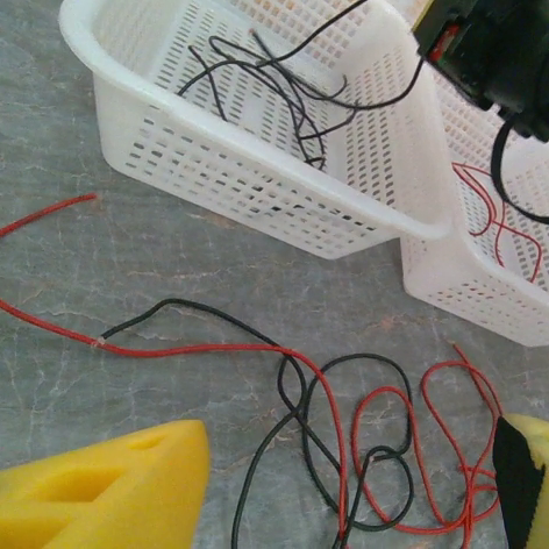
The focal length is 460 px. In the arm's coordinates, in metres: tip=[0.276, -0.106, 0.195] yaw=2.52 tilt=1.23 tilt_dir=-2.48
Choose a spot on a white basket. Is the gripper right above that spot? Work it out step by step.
White basket: at (239, 170)
Going straight down, the gripper lands at: (105, 545)
Gap right in the image ≈ -0.003 m
Gap up in the image ≈ 0.191 m
Image right, in the arm's axes = (cos(yaw), sin(yaw)) = (cos(2.52), sin(2.52)) = (-0.813, 0.582)
Image up, in the arm's axes = (-sin(yaw), cos(yaw)) = (-0.582, -0.813)
Move = gap right × image right + gap up × image up = -0.003 × (-0.813, 0.582) + 0.191 × (-0.582, -0.813) = (-0.109, -0.157) m
Goal = tip + move = (0.276, -0.106) + (-0.109, -0.157) = (0.167, -0.263) m
Distance to move = √((-0.109)² + (-0.157)²) = 0.191 m
Lined up (within 0.02 m)? 0.191 ≥ 0.02, so no
